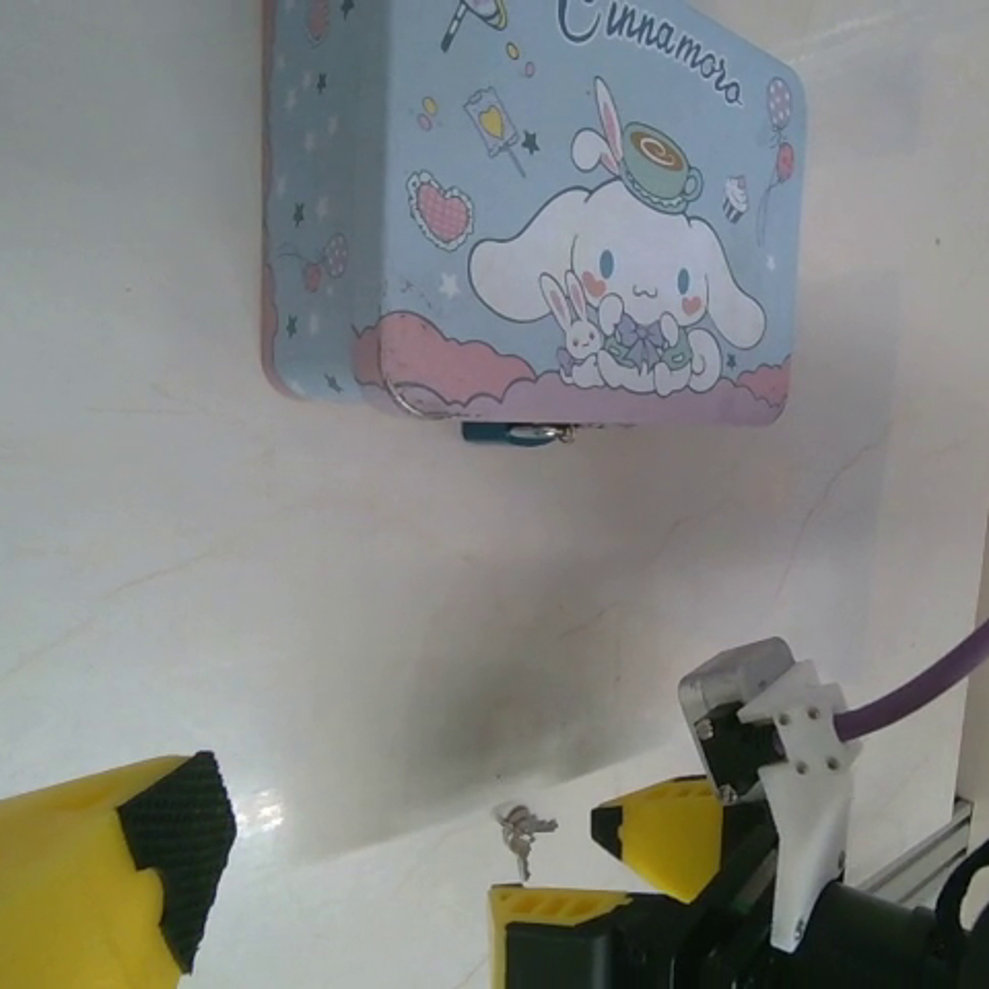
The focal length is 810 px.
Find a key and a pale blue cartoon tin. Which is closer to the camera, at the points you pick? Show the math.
Key: pixel (522, 831), depth ≈ 33.7 cm
Pale blue cartoon tin: pixel (526, 207), depth ≈ 21.3 cm
Compare the depths: 21.3 < 33.7
Closer to the camera: pale blue cartoon tin
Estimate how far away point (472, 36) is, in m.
0.20
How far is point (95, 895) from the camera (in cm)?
7.3
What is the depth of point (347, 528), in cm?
26.8
